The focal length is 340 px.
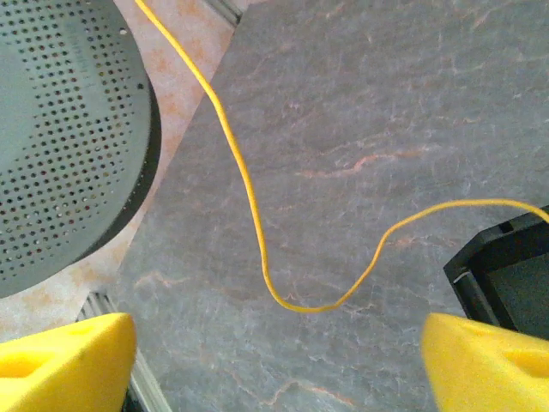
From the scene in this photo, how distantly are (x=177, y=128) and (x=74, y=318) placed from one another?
19.96 inches

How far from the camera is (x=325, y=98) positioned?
0.484 meters

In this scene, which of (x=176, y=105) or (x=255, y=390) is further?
(x=176, y=105)

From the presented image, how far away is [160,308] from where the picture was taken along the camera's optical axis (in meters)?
0.579

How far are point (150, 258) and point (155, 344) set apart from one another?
166 mm

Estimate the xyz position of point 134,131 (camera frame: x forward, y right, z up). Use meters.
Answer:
(0.169, -0.073, 0.036)

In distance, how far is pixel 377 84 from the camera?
0.431 metres

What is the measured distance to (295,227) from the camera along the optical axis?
17.44 inches

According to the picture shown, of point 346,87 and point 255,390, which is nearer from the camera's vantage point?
point 255,390

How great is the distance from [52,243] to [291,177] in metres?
0.345

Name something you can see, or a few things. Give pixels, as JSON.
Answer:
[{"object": "single yellow strand", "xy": [250, 197]}]

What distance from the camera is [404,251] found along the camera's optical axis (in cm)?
34.1

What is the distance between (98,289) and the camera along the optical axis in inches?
31.15

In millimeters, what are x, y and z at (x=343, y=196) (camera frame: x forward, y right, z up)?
(410, 80, 9)

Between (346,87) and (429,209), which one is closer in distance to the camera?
(429,209)

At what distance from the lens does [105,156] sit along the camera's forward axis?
0.544ft

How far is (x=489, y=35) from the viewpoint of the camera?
0.355 meters

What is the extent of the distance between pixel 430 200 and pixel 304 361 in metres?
0.222
